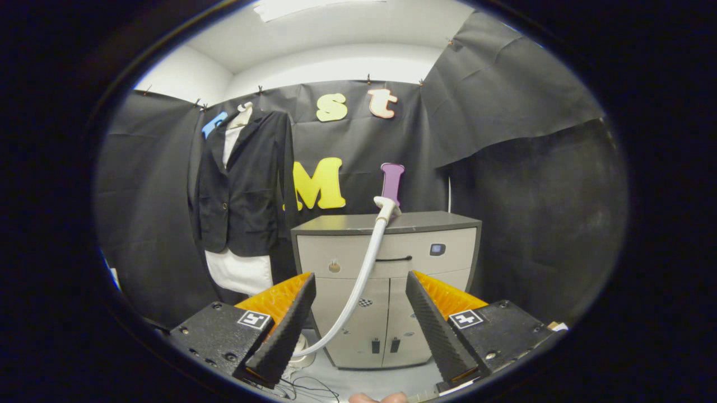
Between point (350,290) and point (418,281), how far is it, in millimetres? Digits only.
394
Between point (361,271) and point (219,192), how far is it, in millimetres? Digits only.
555
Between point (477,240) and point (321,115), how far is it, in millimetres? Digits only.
1095
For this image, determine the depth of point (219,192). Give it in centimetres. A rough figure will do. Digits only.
48
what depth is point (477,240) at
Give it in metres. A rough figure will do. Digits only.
0.42
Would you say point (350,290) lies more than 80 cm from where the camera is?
No.
